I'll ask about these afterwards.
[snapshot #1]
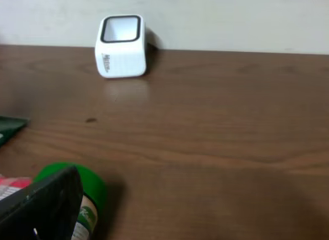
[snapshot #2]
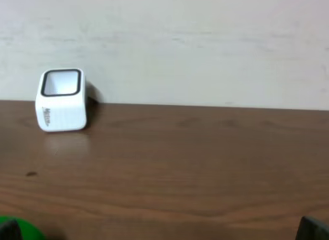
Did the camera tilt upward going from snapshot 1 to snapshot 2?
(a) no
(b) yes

(b)

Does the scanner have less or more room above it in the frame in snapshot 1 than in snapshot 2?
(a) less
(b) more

(a)

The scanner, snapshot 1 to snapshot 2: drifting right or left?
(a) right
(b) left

(b)

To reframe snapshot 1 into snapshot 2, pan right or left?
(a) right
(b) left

(a)

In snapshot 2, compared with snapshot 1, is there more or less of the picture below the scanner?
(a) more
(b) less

(b)

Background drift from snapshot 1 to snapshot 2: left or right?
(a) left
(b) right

(a)

